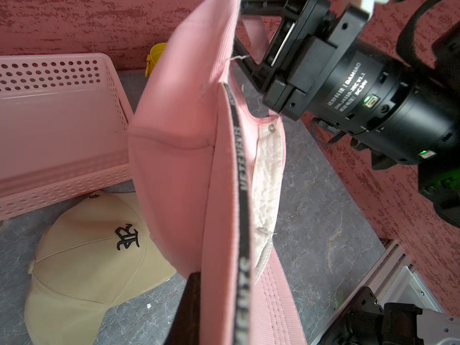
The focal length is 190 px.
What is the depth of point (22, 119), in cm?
38.0
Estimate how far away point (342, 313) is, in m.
0.44
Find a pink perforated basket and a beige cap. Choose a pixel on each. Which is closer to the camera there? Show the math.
Pink perforated basket: pixel (31, 118), depth: about 38.7 cm
Beige cap: pixel (98, 262), depth: about 26.5 cm
Comparison: 26.5 < 38.7
Closer to the camera: beige cap
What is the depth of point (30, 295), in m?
0.23
